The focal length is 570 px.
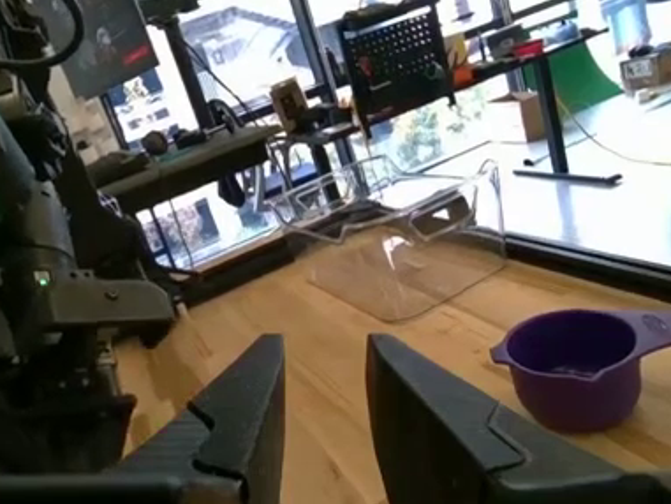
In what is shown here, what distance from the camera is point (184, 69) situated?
145.5 cm

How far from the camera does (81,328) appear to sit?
0.659ft

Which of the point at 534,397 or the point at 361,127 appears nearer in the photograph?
the point at 534,397

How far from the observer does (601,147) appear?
3662 millimetres

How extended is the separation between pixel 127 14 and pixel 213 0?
252.2 centimetres

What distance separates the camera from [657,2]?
14.248ft

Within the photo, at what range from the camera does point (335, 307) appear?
24.33 inches

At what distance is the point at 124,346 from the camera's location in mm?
694

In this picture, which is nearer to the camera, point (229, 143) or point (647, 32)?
point (229, 143)

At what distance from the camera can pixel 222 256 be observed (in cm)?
85.0

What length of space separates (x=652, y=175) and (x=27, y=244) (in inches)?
131.92

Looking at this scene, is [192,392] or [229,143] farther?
[229,143]

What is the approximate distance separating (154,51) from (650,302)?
0.984 m

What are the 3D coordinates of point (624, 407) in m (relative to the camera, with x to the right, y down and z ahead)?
(0.166, 0.091, 0.347)

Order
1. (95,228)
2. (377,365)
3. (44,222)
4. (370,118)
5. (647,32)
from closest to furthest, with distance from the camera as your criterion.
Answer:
(377,365), (44,222), (95,228), (370,118), (647,32)

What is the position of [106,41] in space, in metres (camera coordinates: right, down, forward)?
(-0.493, -0.453, 1.183)

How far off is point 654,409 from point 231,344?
393 millimetres

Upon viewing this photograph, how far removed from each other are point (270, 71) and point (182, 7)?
2216mm

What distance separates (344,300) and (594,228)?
2363 millimetres

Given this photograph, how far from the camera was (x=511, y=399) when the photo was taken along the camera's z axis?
1.307ft

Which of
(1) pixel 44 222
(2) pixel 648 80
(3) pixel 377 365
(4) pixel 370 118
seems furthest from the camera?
(2) pixel 648 80

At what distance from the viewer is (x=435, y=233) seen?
72.1 cm

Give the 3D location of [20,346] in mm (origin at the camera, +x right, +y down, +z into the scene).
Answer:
(-136, 41, 233)
